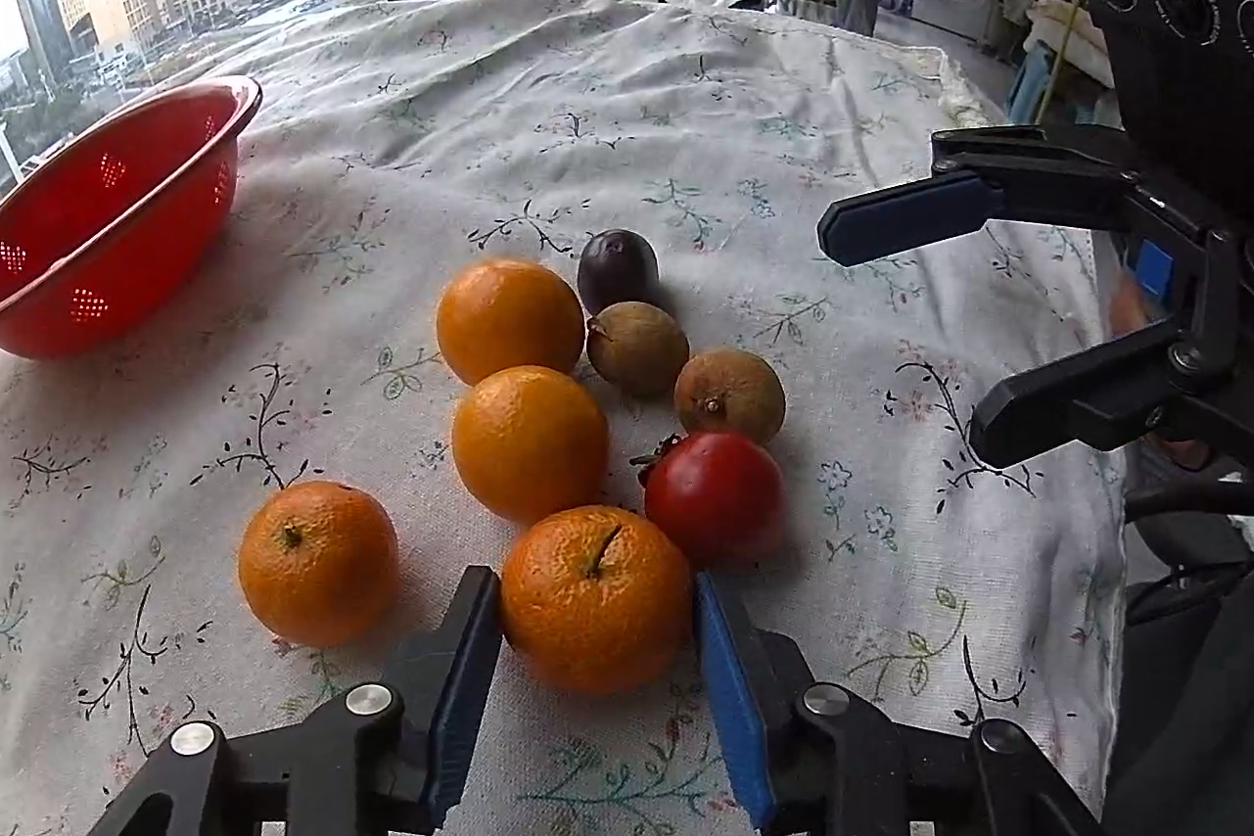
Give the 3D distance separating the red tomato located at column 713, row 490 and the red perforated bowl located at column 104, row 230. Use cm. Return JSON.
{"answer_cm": 20.9}
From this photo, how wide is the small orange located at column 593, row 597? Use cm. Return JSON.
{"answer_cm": 3.6}
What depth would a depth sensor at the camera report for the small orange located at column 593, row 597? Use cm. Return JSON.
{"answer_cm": 10.8}
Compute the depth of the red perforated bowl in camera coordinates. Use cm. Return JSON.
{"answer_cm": 14.6}
